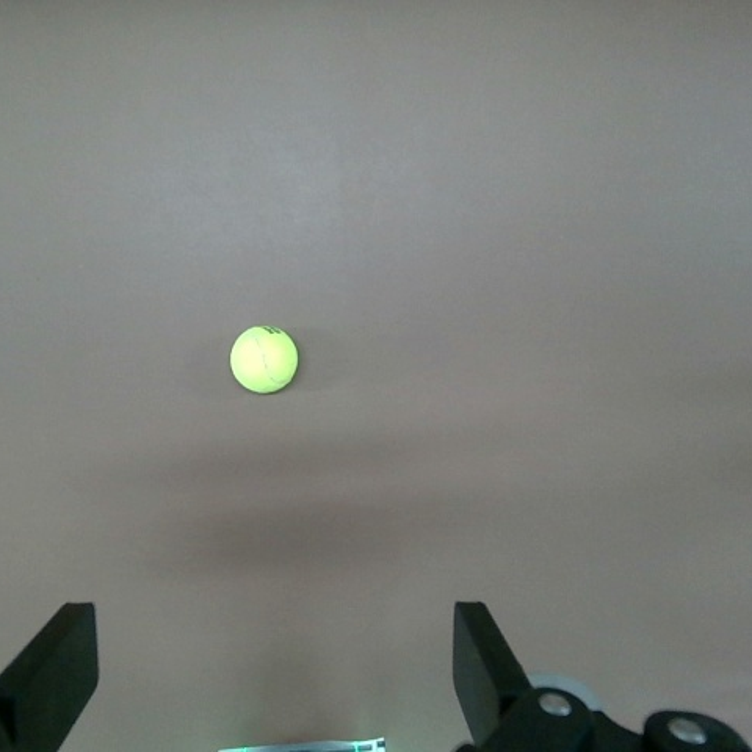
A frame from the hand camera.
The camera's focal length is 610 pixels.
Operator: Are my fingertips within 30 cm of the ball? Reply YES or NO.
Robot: NO
